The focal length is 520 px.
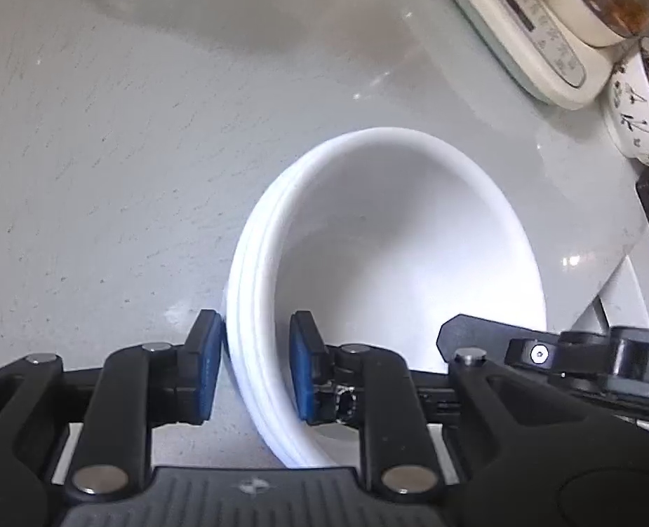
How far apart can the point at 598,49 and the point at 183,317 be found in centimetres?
39.5

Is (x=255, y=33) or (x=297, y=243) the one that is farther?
(x=255, y=33)

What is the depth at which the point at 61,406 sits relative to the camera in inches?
3.45

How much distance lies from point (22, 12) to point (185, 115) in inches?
3.55

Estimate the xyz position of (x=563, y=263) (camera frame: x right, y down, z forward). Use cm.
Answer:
(16.4, 0.4, 33.6)

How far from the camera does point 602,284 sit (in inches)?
14.23

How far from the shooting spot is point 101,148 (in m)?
0.20

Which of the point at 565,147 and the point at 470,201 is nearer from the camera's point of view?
the point at 470,201

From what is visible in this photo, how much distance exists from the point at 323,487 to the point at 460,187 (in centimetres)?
13.6

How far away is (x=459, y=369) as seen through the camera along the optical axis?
10.4cm

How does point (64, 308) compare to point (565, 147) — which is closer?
point (64, 308)

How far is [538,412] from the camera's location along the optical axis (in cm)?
8.6

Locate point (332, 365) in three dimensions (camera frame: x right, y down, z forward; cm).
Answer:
(0.2, 2.3, 11.7)

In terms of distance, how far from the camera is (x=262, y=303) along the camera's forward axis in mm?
128

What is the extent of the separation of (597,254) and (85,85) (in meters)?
0.36

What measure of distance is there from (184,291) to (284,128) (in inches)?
3.61

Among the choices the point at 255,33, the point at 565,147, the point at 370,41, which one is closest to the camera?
the point at 255,33

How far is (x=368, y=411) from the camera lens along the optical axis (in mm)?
85

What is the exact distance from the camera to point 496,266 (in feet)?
0.63

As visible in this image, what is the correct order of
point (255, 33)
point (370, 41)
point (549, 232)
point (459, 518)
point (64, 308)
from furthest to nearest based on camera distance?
point (549, 232), point (370, 41), point (255, 33), point (64, 308), point (459, 518)

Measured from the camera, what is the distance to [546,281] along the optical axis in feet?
1.05

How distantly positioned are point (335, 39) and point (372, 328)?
0.16 metres

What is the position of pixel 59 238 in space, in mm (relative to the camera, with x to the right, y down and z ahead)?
(-99, -8, 181)
